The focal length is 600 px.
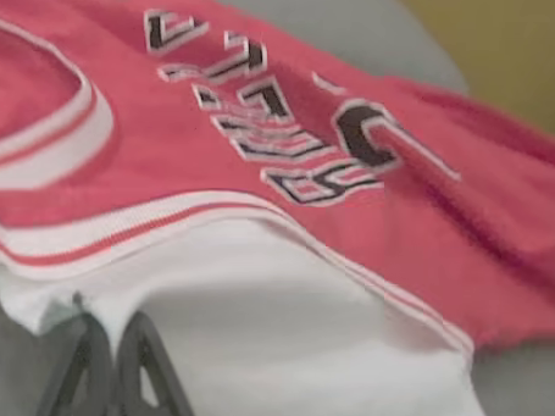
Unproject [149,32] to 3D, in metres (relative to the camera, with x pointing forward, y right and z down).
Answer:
(0.312, -0.065, -0.090)

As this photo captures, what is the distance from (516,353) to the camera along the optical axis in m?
0.26

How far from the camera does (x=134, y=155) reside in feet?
0.73

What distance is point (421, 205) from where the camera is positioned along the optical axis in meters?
0.30

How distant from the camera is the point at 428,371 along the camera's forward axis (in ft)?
0.55

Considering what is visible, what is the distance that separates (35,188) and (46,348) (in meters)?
0.05

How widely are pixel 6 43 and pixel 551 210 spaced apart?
253 mm

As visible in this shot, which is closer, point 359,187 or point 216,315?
point 216,315

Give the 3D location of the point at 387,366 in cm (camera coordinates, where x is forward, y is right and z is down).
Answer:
(16.3, 2.8, 4.1)

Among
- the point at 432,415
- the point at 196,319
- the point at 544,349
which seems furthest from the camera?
the point at 544,349

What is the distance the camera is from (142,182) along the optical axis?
8.20 inches

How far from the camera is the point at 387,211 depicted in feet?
0.92

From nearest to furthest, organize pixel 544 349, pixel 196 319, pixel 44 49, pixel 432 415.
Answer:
pixel 196 319
pixel 432 415
pixel 44 49
pixel 544 349

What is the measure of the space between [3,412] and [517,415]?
0.19m

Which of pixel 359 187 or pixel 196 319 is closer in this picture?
pixel 196 319

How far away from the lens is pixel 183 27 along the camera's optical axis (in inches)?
12.46

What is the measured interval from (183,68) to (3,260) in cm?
19.3

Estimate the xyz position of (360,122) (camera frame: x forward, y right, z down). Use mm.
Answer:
(316, 38, -40)

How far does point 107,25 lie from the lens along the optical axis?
0.31 m

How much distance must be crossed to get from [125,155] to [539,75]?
2.229ft

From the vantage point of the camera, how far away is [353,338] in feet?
0.54

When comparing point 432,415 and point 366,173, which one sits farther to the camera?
point 366,173

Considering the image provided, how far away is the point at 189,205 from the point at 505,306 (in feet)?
0.53
